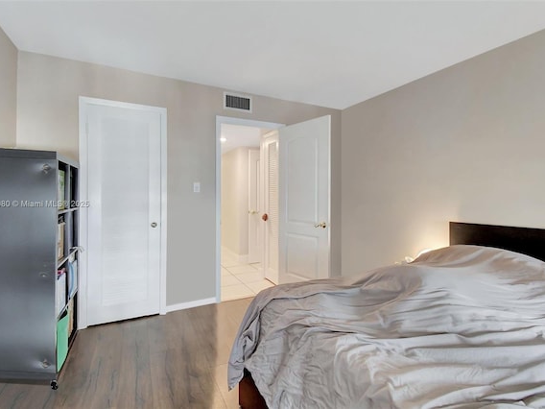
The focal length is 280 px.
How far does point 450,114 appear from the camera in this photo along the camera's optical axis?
2.49 m

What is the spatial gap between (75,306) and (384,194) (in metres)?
3.21

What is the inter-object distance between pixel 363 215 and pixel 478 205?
4.12 ft

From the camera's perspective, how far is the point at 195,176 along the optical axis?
118 inches

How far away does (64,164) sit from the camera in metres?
2.07

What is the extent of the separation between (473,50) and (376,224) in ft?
5.93

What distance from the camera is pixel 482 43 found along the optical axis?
215 centimetres

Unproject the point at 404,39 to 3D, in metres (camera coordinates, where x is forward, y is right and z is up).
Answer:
(2.14, 1.02, 1.28)

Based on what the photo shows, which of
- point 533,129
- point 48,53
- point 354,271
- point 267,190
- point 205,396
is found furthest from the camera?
point 267,190

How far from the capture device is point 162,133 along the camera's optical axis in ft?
9.25

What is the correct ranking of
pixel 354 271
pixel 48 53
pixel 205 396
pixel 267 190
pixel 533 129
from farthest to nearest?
1. pixel 267 190
2. pixel 354 271
3. pixel 48 53
4. pixel 533 129
5. pixel 205 396

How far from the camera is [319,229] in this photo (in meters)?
3.00

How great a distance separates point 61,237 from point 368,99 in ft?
11.0

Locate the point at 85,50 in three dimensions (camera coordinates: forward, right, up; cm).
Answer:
(234, -157, 130)

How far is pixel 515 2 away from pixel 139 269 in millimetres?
3553

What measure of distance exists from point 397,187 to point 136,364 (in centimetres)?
283

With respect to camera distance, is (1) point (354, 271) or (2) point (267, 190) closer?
(1) point (354, 271)

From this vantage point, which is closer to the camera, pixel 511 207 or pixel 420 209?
pixel 511 207

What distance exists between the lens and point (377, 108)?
3.22 meters

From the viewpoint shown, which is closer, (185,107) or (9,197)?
(9,197)

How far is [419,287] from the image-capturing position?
1.22m

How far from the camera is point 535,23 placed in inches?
74.8

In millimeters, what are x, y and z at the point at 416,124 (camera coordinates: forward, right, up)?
(2776, 1452, 806)
